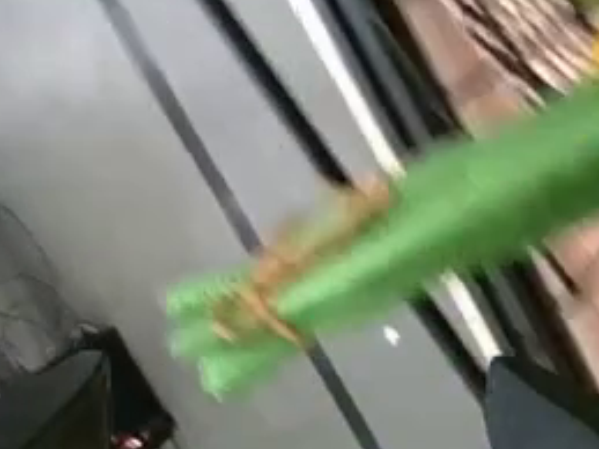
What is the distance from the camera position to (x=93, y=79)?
1.932 meters

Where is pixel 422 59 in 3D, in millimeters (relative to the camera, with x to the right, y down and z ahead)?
(43, -59, 275)

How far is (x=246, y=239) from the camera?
6.033 feet

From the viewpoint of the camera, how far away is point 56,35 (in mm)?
1949

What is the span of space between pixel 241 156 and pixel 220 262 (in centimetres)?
36.9

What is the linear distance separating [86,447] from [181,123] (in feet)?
5.700

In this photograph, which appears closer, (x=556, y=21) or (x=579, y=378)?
(x=556, y=21)

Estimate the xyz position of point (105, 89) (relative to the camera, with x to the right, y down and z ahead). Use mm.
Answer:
(-505, -348, 1924)

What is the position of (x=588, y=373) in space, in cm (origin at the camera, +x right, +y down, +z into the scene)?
(11.3, 5.9, 30.1)

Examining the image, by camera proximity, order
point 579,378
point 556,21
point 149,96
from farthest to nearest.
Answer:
point 149,96 → point 579,378 → point 556,21

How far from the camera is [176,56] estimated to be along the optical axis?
168.4 centimetres

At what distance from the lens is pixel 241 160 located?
171.0cm

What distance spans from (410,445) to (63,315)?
1.540 metres

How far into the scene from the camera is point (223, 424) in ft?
7.950

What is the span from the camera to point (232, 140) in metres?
1.696

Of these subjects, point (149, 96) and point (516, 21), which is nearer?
point (516, 21)

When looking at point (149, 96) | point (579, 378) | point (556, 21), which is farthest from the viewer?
point (149, 96)

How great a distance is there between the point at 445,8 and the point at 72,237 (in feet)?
7.677

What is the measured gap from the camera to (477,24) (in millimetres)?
256

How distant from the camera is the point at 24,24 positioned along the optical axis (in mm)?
2017

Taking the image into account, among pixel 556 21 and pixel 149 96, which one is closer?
pixel 556 21

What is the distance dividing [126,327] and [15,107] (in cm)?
80.6

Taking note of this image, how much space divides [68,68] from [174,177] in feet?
1.399
